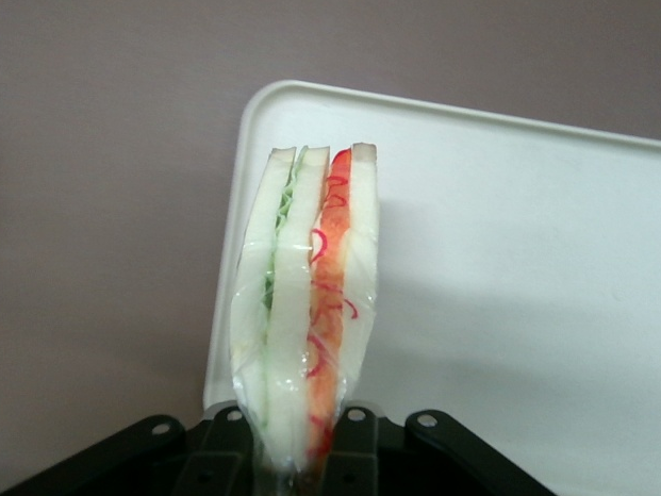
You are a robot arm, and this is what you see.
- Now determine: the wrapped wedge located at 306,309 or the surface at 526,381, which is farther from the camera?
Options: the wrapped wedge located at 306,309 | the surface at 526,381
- the surface at 526,381
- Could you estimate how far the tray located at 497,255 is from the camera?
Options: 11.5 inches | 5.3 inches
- 11.5 inches
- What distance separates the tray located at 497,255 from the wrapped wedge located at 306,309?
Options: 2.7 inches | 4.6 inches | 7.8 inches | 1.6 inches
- 7.8 inches
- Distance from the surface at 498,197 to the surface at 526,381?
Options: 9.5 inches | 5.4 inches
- 5.4 inches
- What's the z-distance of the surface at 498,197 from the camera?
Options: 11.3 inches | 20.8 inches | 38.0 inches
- 11.3 inches
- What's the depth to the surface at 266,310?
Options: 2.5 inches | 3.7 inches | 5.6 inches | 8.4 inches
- 5.6 inches
